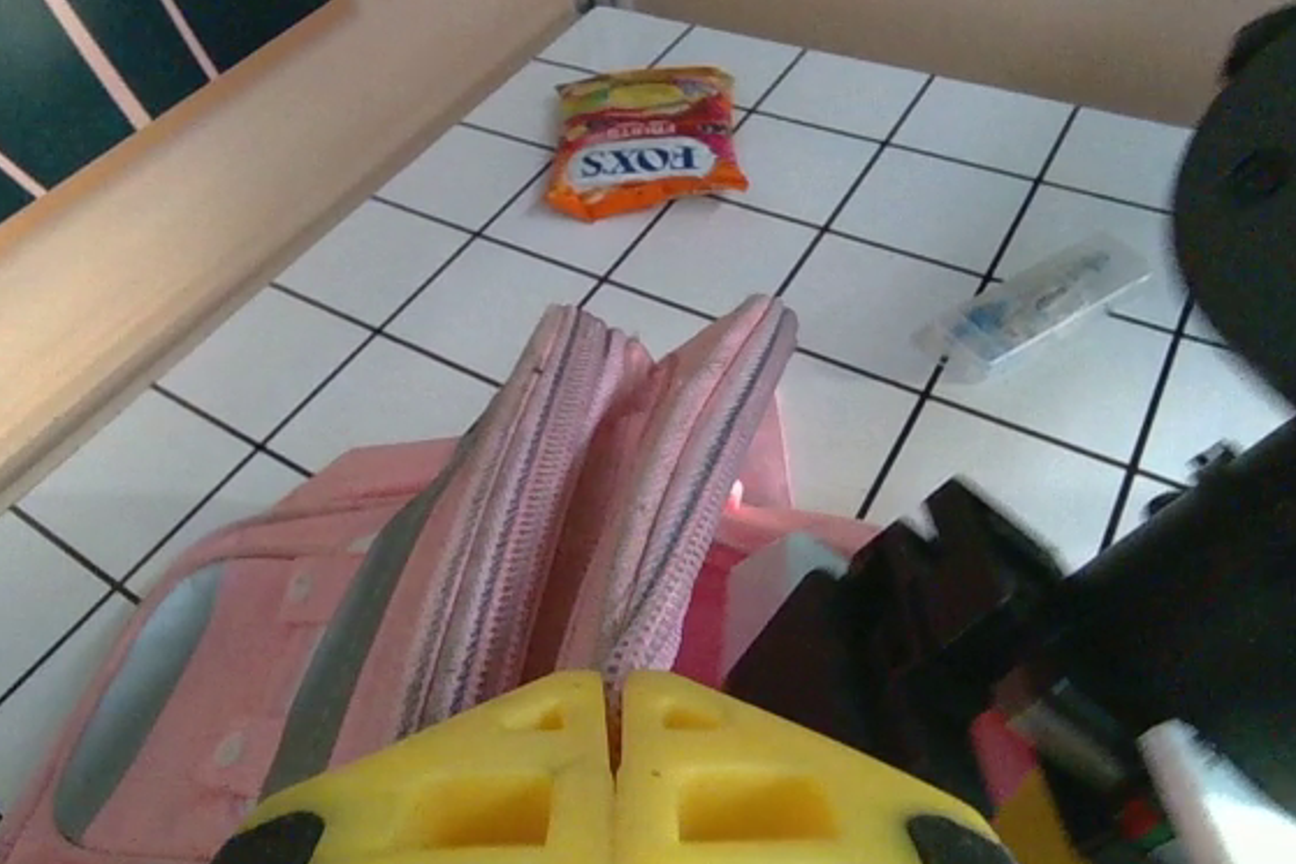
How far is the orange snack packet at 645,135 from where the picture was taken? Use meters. 0.600 m
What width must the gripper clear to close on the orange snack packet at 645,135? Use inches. 4.6 in
